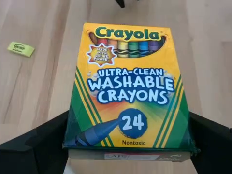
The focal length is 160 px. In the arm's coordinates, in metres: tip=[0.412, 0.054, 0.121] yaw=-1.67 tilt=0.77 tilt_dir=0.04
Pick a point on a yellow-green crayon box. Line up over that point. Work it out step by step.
Yellow-green crayon box: at (126, 82)
Going straight down, the gripper lands at: (125, 114)
Gap right in the picture ~ 0.002 m
Gap up in the picture ~ 0.014 m
Picture right, in the arm's axes = (cos(yaw), sin(yaw)) = (cos(-1.67), sin(-1.67)) = (-0.099, -0.995)
Picture up, in the arm's axes = (-sin(yaw), cos(yaw)) = (0.995, -0.099)
Move = gap right * picture right + gap up * picture up = 0.002 * (-0.099, -0.995) + 0.014 * (0.995, -0.099) = (0.014, -0.003) m
New position = tip + move = (0.412, 0.054) + (0.014, -0.003) = (0.426, 0.051) m
Length of the move = sqrt(0.014**2 + (-0.003)**2) = 0.014 m
Lined up to begin with (within 0.02 m)? 0.014 < 0.02, so yes
